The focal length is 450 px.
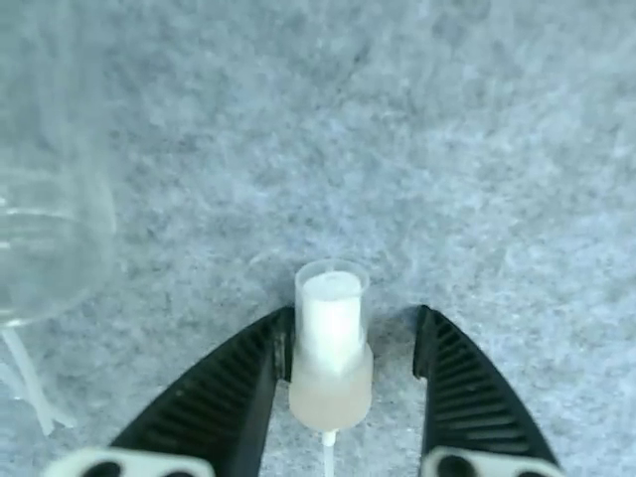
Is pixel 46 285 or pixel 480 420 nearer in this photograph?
pixel 480 420

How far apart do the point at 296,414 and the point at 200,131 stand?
0.075 m

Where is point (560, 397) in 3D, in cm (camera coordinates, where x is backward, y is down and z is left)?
(-13.1, 4.6, -6.7)

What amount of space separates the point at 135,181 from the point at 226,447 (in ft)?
0.209

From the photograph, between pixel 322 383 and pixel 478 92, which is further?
pixel 322 383

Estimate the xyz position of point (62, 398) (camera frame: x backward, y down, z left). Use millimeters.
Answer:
(-159, 57, 95)

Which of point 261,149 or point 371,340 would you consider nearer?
point 261,149

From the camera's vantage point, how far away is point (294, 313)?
0.400ft

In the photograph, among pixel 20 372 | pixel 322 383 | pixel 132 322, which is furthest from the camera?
pixel 20 372

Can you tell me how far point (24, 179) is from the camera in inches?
4.33

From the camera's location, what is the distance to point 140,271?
12.2cm

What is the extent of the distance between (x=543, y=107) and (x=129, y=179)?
0.092 metres

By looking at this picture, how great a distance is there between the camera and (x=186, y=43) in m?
0.089

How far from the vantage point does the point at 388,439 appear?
0.494 feet

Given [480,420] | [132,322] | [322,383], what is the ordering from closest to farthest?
[480,420] < [322,383] < [132,322]

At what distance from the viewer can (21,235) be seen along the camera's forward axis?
0.393 ft

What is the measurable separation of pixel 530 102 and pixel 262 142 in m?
0.055

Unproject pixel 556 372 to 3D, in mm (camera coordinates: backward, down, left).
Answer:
(-126, 37, -64)

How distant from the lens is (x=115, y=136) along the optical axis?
0.101 meters

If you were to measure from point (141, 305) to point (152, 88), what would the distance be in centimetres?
6.4

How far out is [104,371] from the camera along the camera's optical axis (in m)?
0.147

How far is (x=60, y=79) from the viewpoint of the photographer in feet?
0.312

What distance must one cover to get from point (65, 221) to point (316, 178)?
6.7cm
